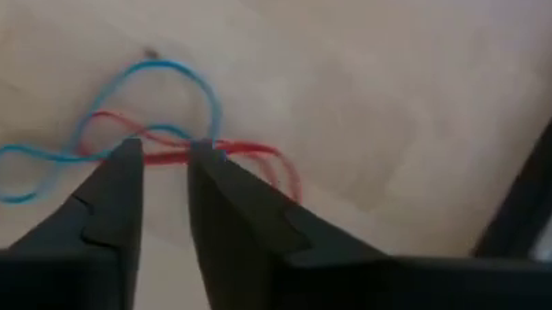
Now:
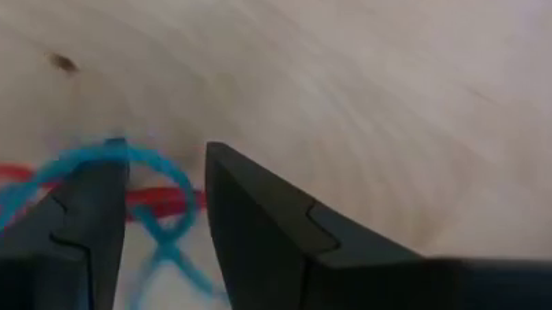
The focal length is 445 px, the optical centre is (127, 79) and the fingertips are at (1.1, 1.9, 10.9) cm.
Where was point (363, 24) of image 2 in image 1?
[330, 28]
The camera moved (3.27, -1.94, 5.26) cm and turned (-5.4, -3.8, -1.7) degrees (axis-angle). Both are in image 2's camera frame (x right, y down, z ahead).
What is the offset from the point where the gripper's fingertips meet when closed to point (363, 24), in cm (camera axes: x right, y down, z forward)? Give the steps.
Same point in image 1: (330, 28)
Lens distortion: small
Corrected for the turn = (330, 28) rotated by (5.4, 3.8, 1.7) degrees = (372, -11)
Parallax in y = -11 − 24 = -35 px
Pixels from centre = -11 − 79 = -90 px
Depth = (focal length × move down − pixels from centre × move ahead) ÷ parallax = (445 × (-1.94) − (-90) × 5.26) ÷ (-35) = (-863.3 − (-473.4)) ÷ (-35) = -389.9 ÷ (-35) = 11.1 cm
Right of the camera = (x − centre x) × depth ÷ focal length = (363 − 127) × 11.1 ÷ 445 = 5.9 cm
Down from the camera = (y − centre y) × depth ÷ focal length = (24 − 79) × 11.1 ÷ 445 = -1.4 cm
Offset = (right, down, depth) − fingertips = (5.9, -1.4, 11.1) − (1.1, 1.9, 10.9) = (4.8, -3.3, 0.2) cm
If I closed now, would that point be between the fingertips? no
